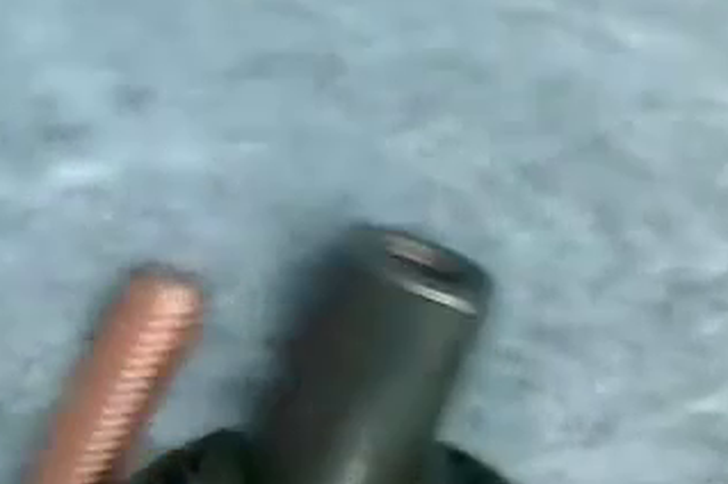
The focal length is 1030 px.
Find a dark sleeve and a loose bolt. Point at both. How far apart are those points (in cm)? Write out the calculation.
Dark sleeve: pixel (364, 370), depth ≈ 10.1 cm
Loose bolt: pixel (96, 405), depth ≈ 11.0 cm
Offset across the image ≈ 2.9 cm
Depth offset = 11.0 − 10.1 = 0.9 cm
Straight-line distance = √(offset across the image² + depth offset²) = √(2.9² + 0.9²) = 3.0 cm
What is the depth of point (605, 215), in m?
0.110
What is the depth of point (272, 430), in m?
0.109
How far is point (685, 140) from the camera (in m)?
0.107
